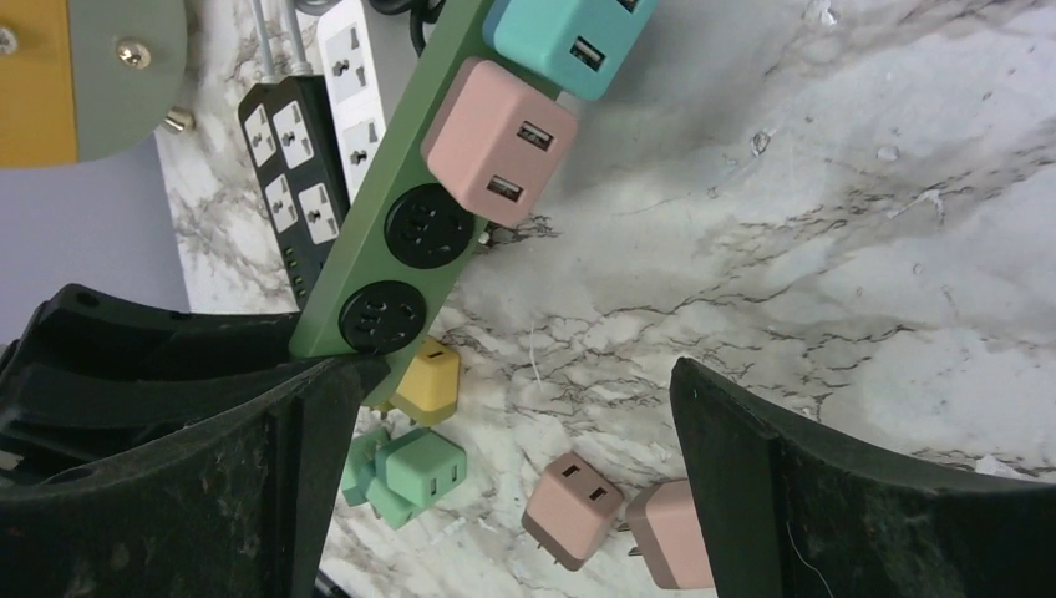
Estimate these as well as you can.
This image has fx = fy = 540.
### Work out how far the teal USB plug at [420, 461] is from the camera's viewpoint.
0.339 metres.

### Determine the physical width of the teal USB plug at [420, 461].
0.051 metres.

